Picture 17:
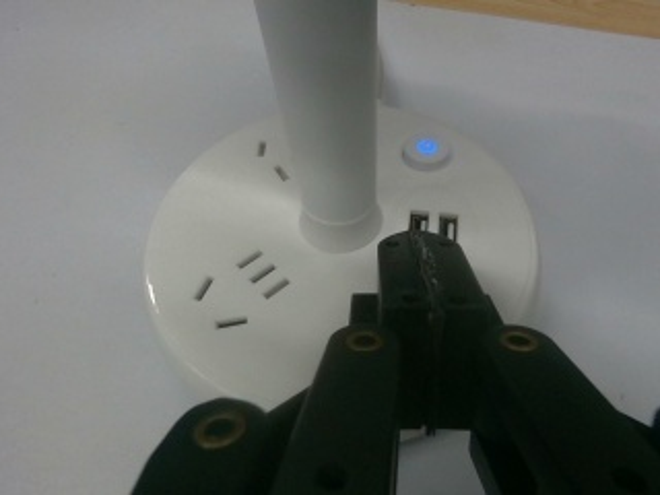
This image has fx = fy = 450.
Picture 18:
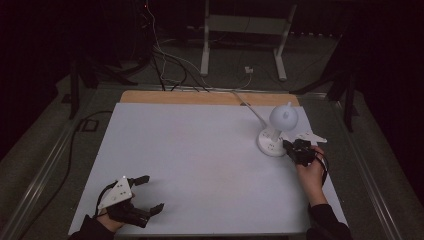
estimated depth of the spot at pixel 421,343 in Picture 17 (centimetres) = 7.7
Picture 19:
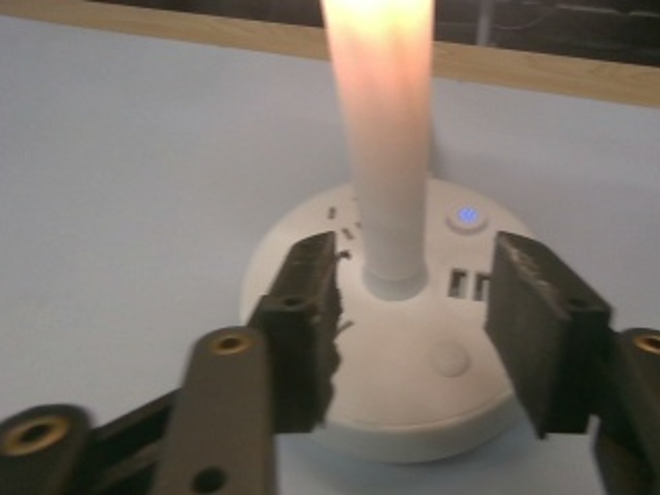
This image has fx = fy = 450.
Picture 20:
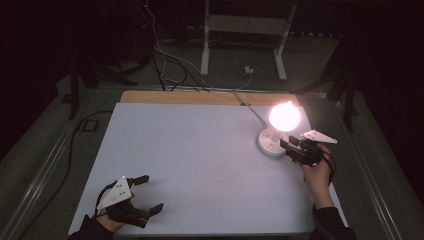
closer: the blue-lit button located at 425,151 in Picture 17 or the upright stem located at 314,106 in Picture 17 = upright stem
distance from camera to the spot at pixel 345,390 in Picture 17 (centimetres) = 6.2
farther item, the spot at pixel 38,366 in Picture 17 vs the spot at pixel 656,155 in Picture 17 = spot at pixel 656,155 in Picture 17
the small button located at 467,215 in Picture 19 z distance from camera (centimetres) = 17.7
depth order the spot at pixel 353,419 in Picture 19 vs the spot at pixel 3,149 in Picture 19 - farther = spot at pixel 3,149 in Picture 19
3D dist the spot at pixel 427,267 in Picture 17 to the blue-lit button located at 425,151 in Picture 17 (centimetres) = 6.9
